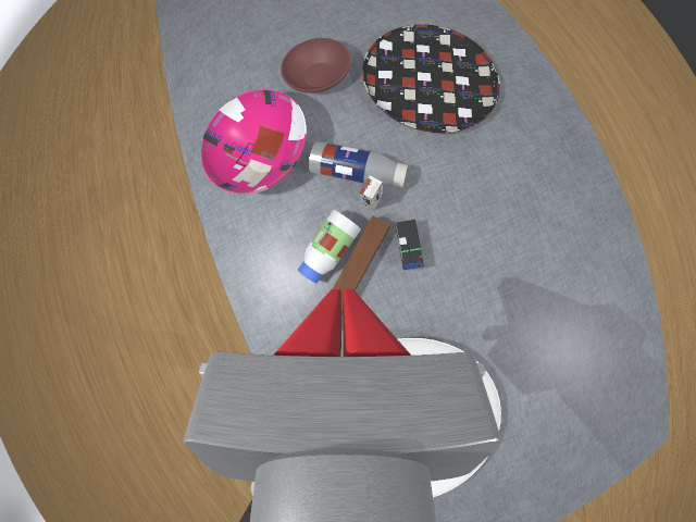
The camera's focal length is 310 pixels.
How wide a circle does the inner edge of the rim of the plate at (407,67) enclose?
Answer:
Around 20 cm
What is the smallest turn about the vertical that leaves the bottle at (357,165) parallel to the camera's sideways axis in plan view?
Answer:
Around 15°
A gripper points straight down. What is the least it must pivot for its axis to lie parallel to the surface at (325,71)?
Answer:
Around 90°
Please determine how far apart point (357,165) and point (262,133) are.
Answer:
Around 16 cm
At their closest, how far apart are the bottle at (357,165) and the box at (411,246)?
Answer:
Around 4 cm
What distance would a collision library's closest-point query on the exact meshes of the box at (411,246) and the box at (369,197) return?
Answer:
Around 3 cm
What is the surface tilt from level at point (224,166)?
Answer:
Around 48°
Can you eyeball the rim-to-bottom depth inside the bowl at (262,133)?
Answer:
Around 6 cm
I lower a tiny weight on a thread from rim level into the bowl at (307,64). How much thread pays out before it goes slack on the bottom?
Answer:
Around 3 cm
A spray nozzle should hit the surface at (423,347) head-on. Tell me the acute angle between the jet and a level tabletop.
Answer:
Around 60°
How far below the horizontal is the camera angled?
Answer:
Around 83°
